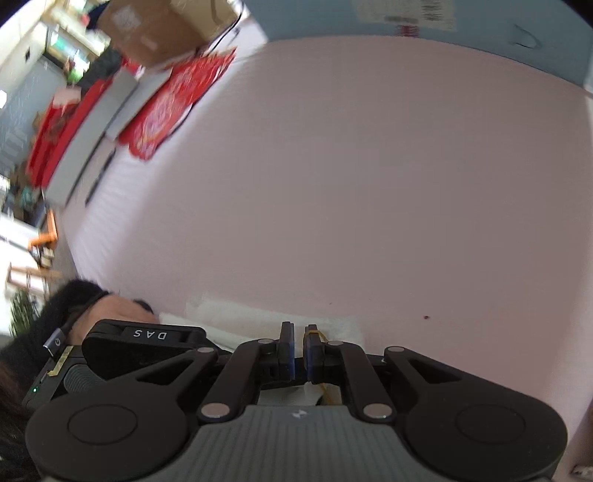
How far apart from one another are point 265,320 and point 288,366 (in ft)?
0.39

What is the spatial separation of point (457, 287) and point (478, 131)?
0.458ft

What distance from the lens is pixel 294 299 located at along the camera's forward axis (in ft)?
0.69

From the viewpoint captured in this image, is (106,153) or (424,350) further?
(106,153)

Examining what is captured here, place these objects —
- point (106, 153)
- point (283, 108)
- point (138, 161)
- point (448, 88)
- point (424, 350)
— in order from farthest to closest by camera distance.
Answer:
point (106, 153)
point (138, 161)
point (283, 108)
point (448, 88)
point (424, 350)

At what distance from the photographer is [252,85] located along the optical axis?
12.89 inches

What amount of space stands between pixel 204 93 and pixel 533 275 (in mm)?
491

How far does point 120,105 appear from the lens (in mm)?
563

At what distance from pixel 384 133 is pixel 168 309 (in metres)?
0.27

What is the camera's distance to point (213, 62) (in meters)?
0.41

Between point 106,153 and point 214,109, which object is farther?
point 106,153

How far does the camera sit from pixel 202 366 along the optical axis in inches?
3.03

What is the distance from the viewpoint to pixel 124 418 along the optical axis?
0.146 feet

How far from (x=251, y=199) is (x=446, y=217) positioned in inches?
6.84

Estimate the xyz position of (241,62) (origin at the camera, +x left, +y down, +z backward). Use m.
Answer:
(0.095, -0.338, -0.370)

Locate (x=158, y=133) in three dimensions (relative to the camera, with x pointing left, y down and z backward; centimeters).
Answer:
(24.0, -22.4, -39.6)

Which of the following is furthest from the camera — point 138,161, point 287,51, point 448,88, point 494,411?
point 138,161

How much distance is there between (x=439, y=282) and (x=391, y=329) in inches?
1.79

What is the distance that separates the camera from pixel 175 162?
1.126 feet

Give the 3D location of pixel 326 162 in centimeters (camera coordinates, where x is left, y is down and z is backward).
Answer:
(-2.6, -9.0, -23.5)

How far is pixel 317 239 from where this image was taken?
21.7cm

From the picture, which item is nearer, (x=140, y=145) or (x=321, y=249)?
(x=321, y=249)

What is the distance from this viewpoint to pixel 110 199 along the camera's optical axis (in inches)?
16.43
